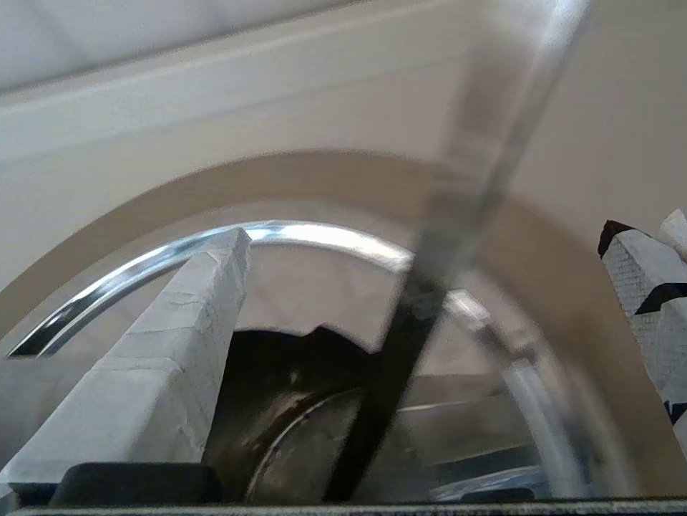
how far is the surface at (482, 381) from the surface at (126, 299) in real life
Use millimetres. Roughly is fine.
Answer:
Around 144 mm.
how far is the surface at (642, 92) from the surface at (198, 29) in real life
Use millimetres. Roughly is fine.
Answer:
Around 196 mm.
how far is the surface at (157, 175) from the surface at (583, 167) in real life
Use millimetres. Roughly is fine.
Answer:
Around 185 mm.
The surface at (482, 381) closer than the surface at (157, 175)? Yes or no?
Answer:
yes
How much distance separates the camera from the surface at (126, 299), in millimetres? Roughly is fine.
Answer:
195 mm from the camera.
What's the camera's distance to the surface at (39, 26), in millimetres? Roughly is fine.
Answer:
224 mm, roughly.
